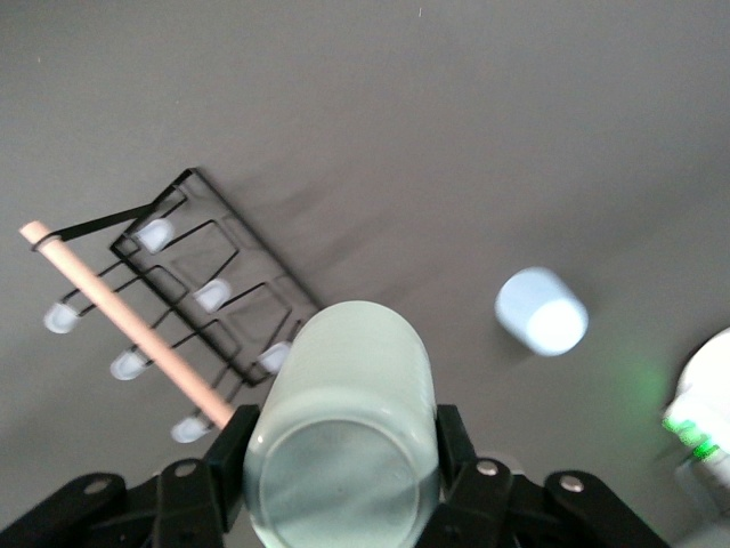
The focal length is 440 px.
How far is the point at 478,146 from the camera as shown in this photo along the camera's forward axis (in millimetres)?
465

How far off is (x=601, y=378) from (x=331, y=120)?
44.7 centimetres

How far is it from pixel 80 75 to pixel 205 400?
34.9cm

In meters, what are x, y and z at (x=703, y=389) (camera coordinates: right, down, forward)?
(0.390, 0.133, 0.508)

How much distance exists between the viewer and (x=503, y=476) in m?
0.109

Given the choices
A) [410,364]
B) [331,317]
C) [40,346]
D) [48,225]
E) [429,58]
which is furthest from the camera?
[40,346]

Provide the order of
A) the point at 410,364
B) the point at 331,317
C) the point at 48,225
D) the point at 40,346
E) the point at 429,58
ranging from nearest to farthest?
the point at 410,364
the point at 331,317
the point at 429,58
the point at 48,225
the point at 40,346

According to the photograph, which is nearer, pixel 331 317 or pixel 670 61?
pixel 331 317

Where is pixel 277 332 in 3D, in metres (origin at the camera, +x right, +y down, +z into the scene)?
(-0.105, 0.067, 0.515)

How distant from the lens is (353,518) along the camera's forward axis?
12.4cm

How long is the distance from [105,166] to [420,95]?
0.337 meters

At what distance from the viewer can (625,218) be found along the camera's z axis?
0.491 meters

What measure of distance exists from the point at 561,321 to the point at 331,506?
365 mm

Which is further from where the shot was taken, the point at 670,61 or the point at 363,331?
the point at 670,61

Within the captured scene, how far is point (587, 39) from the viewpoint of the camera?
0.439 m

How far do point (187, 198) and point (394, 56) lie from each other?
260 mm

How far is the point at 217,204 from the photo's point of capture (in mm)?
475

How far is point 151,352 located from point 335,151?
264 millimetres

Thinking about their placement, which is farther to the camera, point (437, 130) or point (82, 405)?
point (82, 405)

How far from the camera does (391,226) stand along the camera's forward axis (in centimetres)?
48.7

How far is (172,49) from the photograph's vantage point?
1.416ft

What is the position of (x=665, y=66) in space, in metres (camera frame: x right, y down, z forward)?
(0.305, -0.214, 0.448)

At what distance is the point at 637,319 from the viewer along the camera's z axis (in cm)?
52.5
